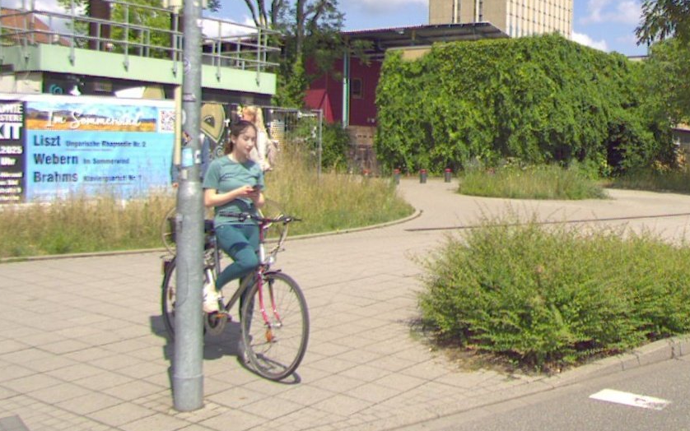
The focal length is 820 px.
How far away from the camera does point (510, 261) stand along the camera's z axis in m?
6.50

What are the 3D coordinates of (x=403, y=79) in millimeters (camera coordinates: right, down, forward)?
(2638, -5809, 36027)

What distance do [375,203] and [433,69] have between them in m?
21.1

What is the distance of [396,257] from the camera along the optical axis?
10557 mm

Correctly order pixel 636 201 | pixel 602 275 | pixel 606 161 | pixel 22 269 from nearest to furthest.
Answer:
pixel 602 275, pixel 22 269, pixel 636 201, pixel 606 161

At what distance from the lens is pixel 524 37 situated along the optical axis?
32640mm

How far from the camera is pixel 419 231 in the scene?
43.5 feet

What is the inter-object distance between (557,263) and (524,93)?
2689cm

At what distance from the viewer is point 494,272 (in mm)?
6404

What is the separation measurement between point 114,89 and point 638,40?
910 cm

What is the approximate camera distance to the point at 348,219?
1385cm

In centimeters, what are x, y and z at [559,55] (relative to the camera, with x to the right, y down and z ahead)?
(867, -622, 3196)

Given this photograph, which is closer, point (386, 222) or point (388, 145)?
point (386, 222)

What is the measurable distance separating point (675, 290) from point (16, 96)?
32.5 ft

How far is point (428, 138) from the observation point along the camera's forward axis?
35.6 m

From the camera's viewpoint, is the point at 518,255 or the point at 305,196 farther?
the point at 305,196

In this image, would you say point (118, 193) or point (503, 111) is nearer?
point (118, 193)

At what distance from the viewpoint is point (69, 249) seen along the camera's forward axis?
10.3 metres

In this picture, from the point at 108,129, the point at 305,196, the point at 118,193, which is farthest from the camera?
the point at 305,196

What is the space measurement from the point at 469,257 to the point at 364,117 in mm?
54855

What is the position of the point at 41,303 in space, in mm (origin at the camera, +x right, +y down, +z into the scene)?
(-2616, 733, 7755)

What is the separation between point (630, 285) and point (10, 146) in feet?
31.6

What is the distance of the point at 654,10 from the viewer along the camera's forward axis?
28.7ft
